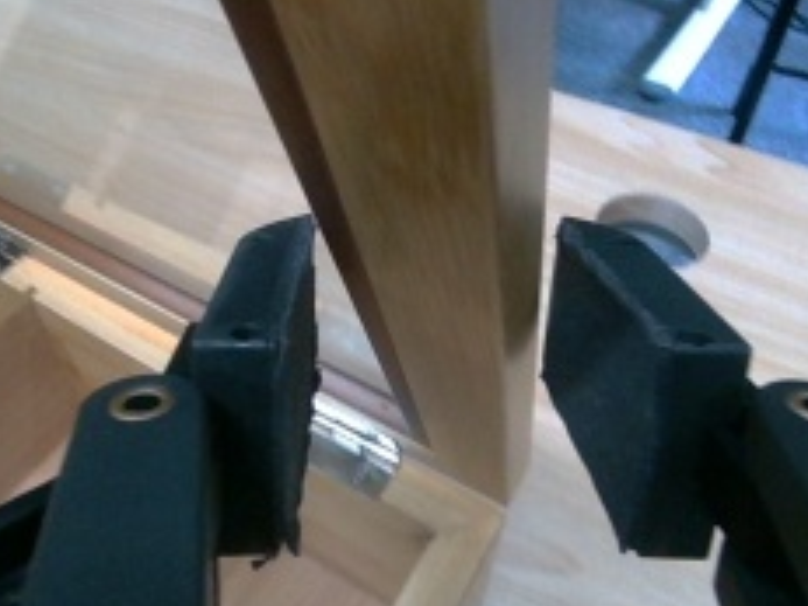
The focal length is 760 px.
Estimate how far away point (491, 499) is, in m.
0.176
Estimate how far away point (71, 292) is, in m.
0.225
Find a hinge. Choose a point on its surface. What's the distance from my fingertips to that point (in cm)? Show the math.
Where the fingertips would meet: pixel (419, 292), depth ~ 11.2 cm
Hinge: pixel (351, 450), depth ~ 18.7 cm
Ahead = object depth - fingertip depth = 18.7 - 11.2 = 7.5 cm
Right of the fingertips ~ -1.1 cm
Down from the fingertips ~ 4.3 cm
Straight-line distance = sqrt(ahead**2 + right**2 + down**2) = sqrt(7.5**2 + (-1.1)**2 + 4.3**2) = 8.7 cm
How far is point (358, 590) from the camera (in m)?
0.228
